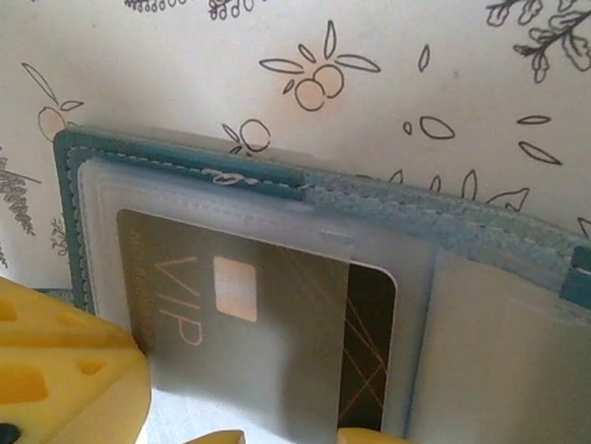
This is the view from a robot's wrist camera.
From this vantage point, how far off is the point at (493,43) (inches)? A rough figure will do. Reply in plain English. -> The point at (493,43) is at a depth of 3 in.
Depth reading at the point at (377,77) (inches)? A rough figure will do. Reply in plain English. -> In camera coordinates, the point at (377,77) has a depth of 3 in.
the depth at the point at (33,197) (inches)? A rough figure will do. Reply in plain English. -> The distance between the lens and the point at (33,197) is 5 in.
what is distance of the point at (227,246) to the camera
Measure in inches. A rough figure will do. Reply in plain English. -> From the viewpoint of this photo, the point at (227,246) is 4 in away.
